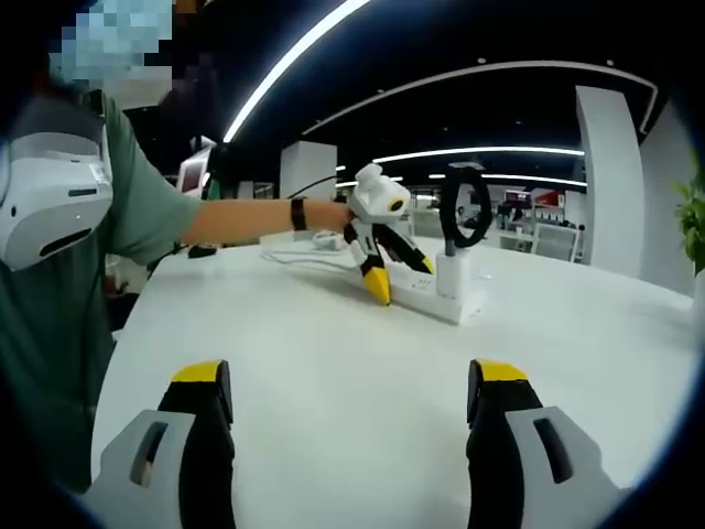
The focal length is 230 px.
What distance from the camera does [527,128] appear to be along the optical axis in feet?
8.82

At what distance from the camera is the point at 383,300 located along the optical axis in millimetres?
303

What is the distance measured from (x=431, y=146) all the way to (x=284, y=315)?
516.3cm

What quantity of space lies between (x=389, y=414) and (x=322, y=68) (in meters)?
3.33

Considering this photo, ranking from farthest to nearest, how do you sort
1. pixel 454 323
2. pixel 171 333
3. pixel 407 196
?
pixel 407 196 → pixel 454 323 → pixel 171 333

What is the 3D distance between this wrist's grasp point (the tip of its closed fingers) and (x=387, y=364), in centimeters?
6.8

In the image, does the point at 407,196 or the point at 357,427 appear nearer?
the point at 357,427

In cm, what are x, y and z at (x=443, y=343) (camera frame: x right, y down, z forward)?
(9.4, 8.1, 21.6)

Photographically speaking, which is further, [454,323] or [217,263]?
[217,263]

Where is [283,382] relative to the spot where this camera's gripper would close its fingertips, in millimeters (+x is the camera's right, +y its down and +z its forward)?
(-63, 35, 28)

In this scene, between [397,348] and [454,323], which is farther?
[454,323]

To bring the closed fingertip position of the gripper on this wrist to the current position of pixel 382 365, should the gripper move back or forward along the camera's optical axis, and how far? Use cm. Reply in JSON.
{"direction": "forward", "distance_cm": 5.7}

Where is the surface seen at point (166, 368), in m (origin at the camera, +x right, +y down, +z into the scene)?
(-0.161, 0.092, 0.141)

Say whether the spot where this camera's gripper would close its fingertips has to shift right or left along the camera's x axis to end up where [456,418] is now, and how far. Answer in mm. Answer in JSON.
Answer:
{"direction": "right", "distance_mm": 59}

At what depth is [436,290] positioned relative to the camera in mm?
263

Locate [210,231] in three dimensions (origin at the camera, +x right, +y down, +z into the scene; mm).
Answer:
(-253, -58, 365)

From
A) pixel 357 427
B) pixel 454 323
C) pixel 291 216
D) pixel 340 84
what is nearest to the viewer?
pixel 357 427

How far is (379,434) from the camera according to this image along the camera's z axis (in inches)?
4.43

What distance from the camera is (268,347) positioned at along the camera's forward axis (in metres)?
0.20

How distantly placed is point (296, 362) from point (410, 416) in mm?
104

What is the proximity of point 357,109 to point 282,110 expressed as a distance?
1.30m

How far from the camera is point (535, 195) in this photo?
4.16 metres

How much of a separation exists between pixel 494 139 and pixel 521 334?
15.776 ft

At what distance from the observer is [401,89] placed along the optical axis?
7.788 feet

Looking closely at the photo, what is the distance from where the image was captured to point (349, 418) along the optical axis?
0.13 metres

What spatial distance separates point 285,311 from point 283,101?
394.6cm

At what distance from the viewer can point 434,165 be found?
485.7cm
